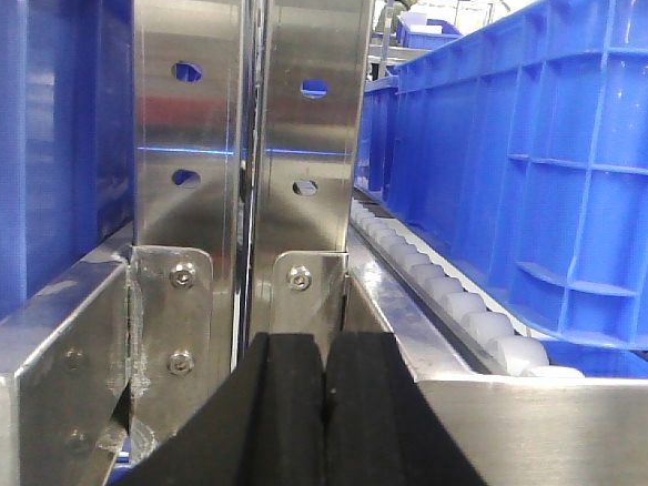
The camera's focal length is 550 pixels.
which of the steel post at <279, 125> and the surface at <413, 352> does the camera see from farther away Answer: The steel post at <279, 125> is further away.
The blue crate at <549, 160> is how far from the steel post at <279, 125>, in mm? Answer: 129 millimeters or so.
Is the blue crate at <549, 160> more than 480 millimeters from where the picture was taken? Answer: no
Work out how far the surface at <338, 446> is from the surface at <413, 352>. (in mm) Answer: Looks like 150 millimeters.
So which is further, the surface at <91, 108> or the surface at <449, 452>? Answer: The surface at <91, 108> is the more distant one.
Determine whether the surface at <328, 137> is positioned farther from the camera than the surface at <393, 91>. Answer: no
